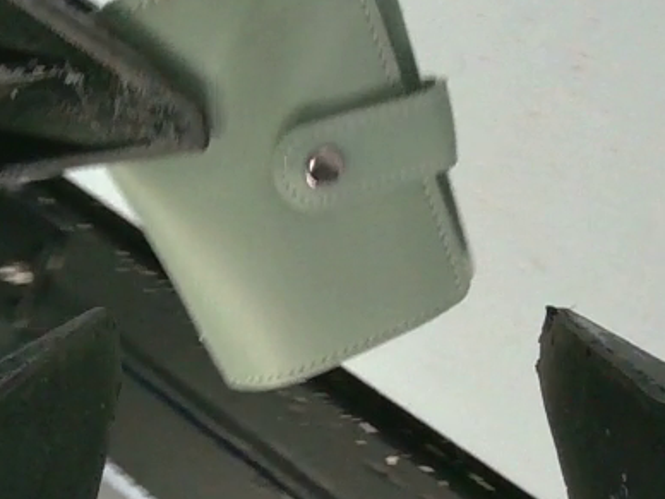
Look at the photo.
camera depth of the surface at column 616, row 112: 33 cm
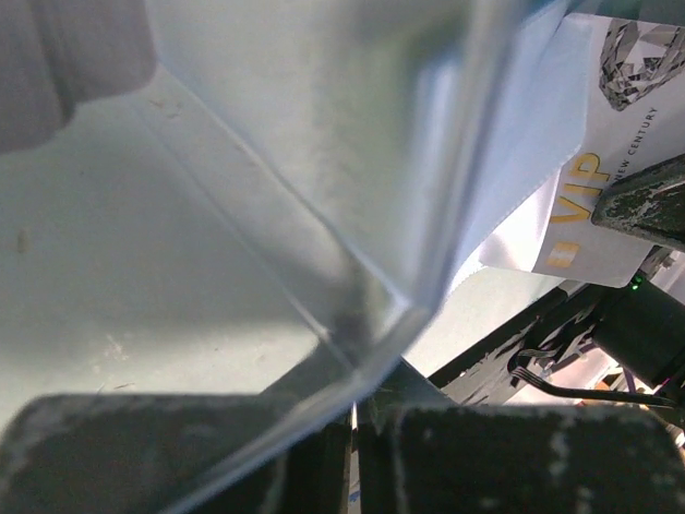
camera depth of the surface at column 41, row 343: 9 cm
